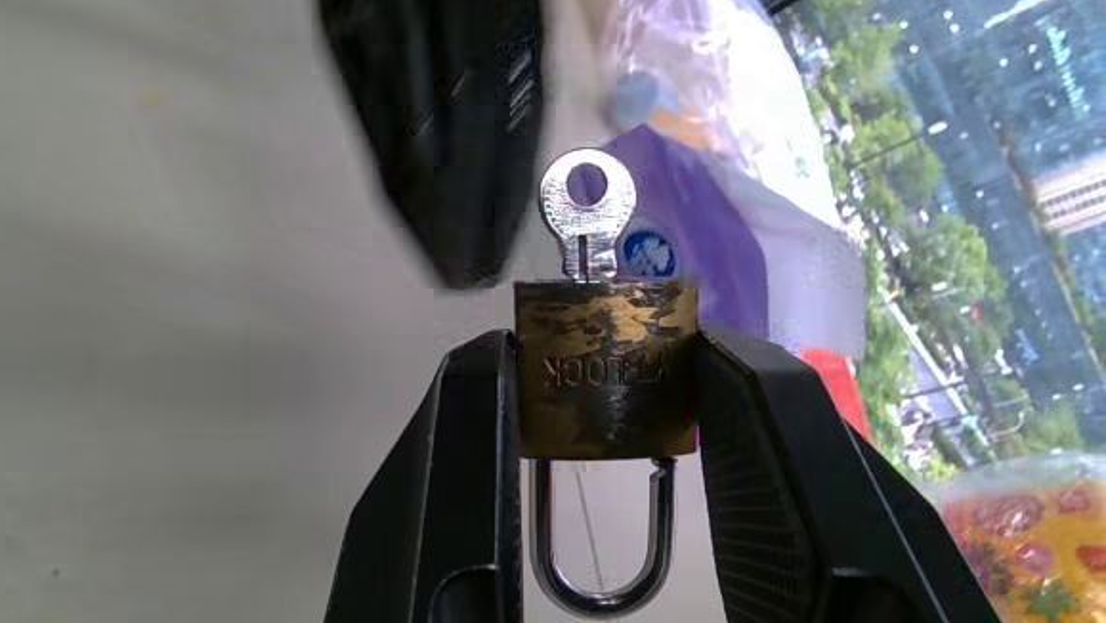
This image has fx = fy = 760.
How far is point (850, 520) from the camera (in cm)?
6.2
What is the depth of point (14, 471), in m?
0.146
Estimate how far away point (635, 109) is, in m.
0.402
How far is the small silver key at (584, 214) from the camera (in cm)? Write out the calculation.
Physical size: about 1.2 cm
Endpoints: (539, 201), (625, 226)
Size in the image = sqrt((625 - 539)^2 + (226 - 201)^2) = 90 px
Depth = focal length * physical size / size in the image = 760 * 1.2 / 90 = 10.1 cm
